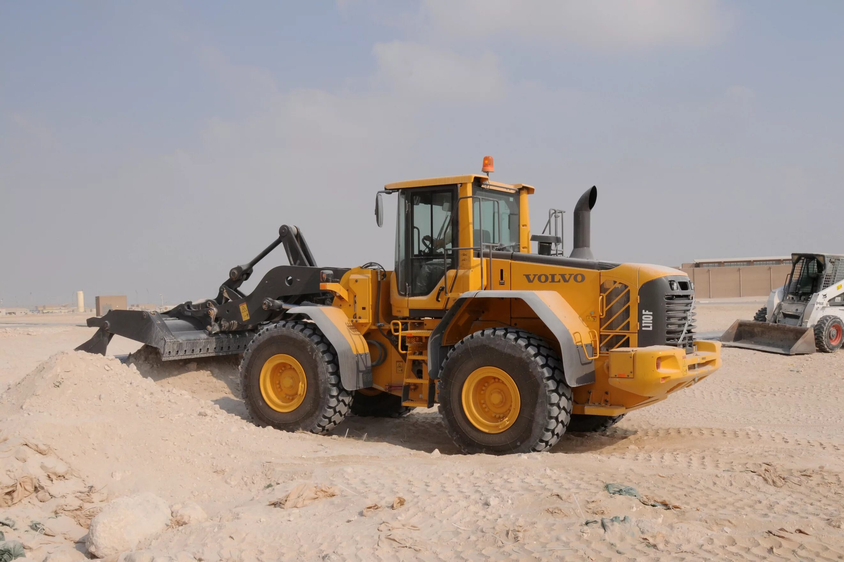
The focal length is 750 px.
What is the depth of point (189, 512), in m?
5.395
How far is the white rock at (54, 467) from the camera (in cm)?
627.7
